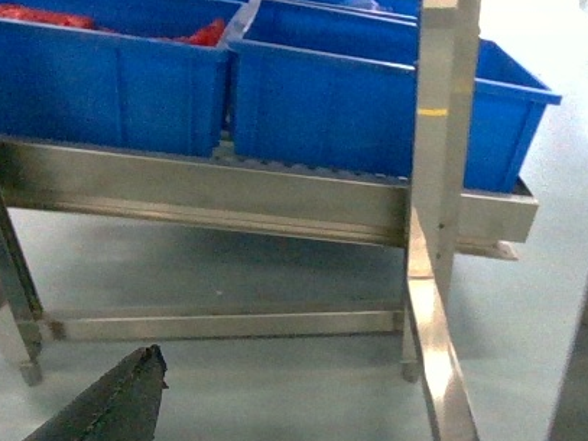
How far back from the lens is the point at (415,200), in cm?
around 72 centimetres

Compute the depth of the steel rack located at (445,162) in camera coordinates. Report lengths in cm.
around 70 centimetres

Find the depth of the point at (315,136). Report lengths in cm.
around 87 centimetres

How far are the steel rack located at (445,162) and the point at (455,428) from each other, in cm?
around 31 centimetres

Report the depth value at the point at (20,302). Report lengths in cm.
around 86 centimetres

